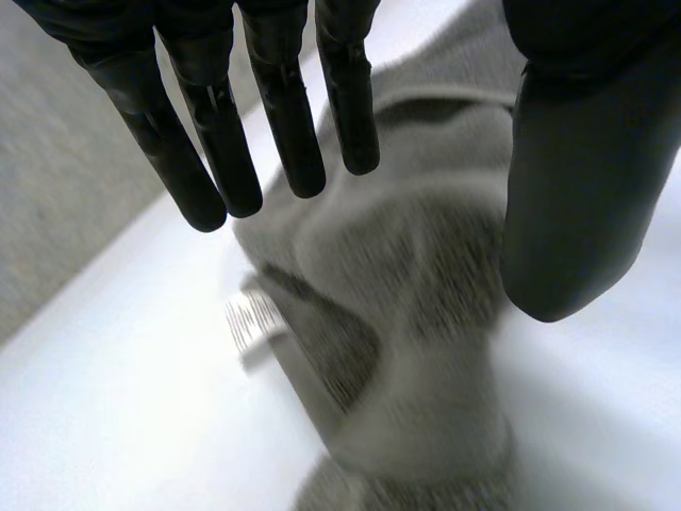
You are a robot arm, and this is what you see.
Operator: Answer this for the image: the point at (x=98, y=385) closer to the camera than the point at (x=37, y=152)? Write 1 for yes and 0 for no.
Robot: 1
Operator: Let me know the depth of the point at (x=114, y=231). I need it in cm.
Robot: 69.1
Operator: how much farther is the point at (x=63, y=426) compared to the point at (x=555, y=389)
I need it in cm.
Robot: 14.0
Operator: what depth is the point at (x=189, y=324) at
I need it in cm.
Robot: 38.1
Operator: Checking: how far is the point at (x=159, y=385) from my camera right now? I need it in cm.
Robot: 33.5
